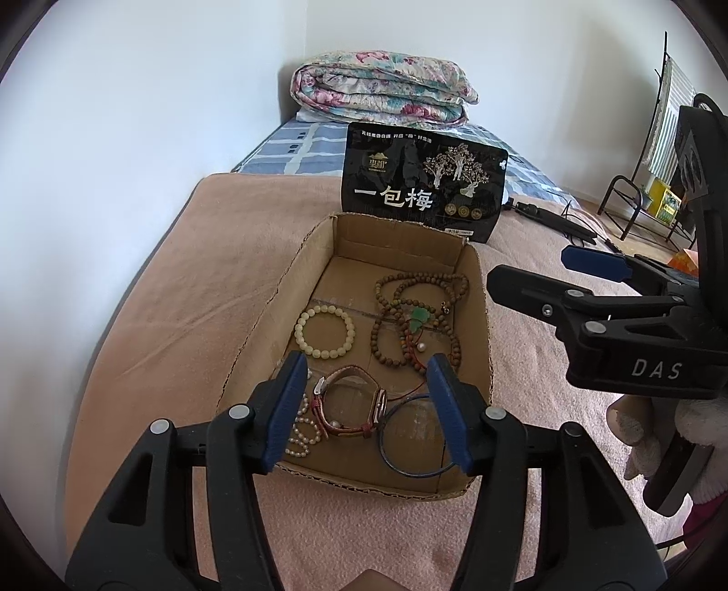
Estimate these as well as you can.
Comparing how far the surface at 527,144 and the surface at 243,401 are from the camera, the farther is the surface at 527,144.
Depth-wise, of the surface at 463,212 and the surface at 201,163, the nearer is the surface at 463,212.
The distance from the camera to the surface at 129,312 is 26 cm.
